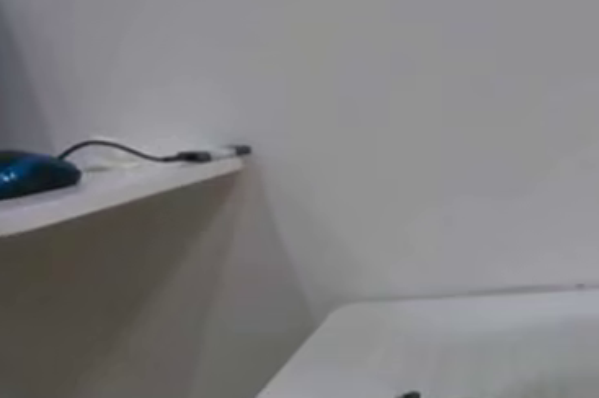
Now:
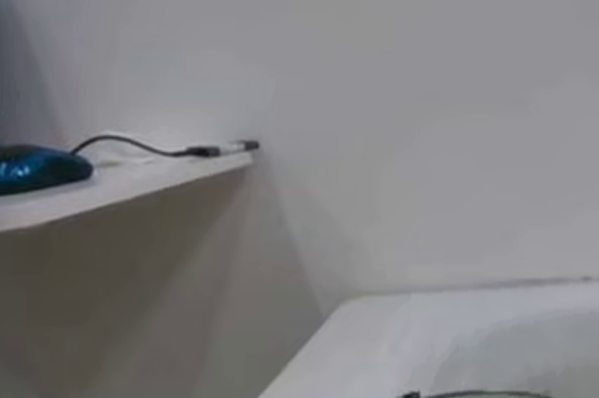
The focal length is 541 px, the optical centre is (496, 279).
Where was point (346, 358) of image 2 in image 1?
[338, 365]
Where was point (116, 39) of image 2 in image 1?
[106, 43]
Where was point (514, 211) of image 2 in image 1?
[507, 218]
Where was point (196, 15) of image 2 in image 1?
[188, 20]
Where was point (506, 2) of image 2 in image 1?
[500, 10]
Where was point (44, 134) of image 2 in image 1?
[32, 139]
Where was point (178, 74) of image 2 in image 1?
[169, 78]
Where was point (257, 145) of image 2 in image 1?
[248, 151]
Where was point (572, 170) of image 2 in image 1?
[565, 177]
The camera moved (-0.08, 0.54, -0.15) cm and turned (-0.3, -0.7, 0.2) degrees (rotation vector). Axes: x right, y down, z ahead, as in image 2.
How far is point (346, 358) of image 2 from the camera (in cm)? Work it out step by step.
In image 1: (338, 365)
Lens distortion: small
With the camera's turn undone = (338, 365) rotated by (0.3, 0.7, -0.2) degrees = (346, 362)
Disparity in y = 362 - 358 = 4 px, too small to triangulate
Depth ≈ 59.1 cm
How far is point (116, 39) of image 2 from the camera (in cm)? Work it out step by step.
In image 1: (106, 43)
Lens distortion: small
With the camera's turn undone = (106, 43) rotated by (0.3, 0.7, -0.2) degrees = (114, 43)
Disparity in y = 43 - 39 = 4 px, too small to triangulate
Depth ≈ 66.1 cm
